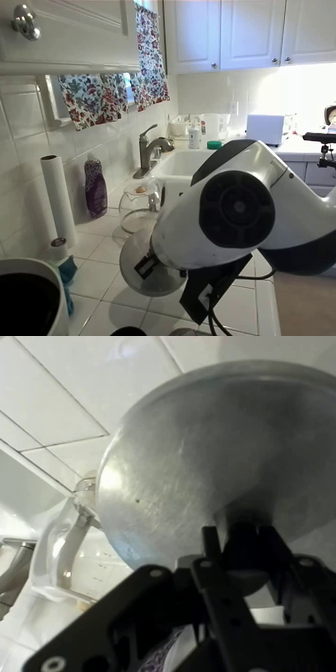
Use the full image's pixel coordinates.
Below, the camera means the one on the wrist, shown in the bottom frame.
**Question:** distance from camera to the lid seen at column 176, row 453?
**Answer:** ~6.1 inches

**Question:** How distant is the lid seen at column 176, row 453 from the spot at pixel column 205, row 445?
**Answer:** ~0.6 inches

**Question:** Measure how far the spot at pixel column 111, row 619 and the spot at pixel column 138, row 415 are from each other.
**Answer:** ~3.4 inches

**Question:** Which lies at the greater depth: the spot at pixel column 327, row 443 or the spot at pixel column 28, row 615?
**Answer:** The spot at pixel column 28, row 615

